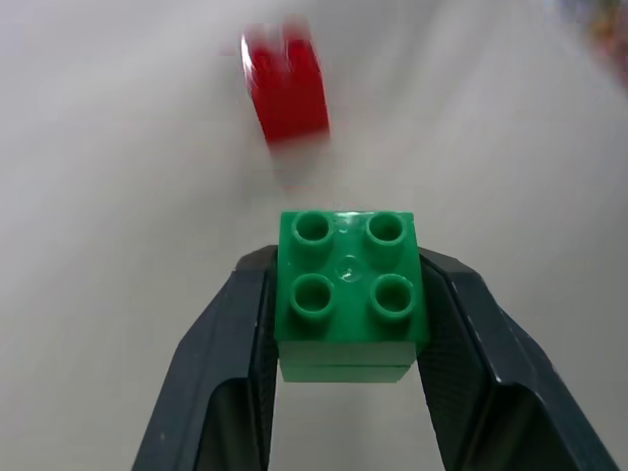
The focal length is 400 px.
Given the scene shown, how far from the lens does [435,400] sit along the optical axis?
78 mm

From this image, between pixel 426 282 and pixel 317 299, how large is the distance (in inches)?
0.92

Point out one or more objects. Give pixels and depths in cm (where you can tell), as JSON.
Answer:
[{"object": "red cube", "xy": [286, 84]}, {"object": "green cube", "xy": [346, 289], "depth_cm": 8.4}]

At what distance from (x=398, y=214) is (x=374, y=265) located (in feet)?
0.043

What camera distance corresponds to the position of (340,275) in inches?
3.37

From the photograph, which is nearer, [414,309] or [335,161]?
[414,309]

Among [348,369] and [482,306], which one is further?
[348,369]

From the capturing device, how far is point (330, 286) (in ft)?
0.265

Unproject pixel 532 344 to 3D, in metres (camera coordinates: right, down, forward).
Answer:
(0.035, 0.018, 0.064)

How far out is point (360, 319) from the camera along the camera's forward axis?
81 mm

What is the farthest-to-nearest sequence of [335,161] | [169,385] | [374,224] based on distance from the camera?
1. [335,161]
2. [374,224]
3. [169,385]

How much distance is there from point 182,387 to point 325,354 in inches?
1.37

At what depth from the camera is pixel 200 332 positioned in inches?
2.65

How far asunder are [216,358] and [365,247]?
0.041 meters

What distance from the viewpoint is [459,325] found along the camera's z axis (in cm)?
6.8

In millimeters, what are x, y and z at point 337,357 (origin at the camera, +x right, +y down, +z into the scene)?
(5, 27, 88)

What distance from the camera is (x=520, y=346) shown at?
63 mm

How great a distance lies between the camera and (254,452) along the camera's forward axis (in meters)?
0.068
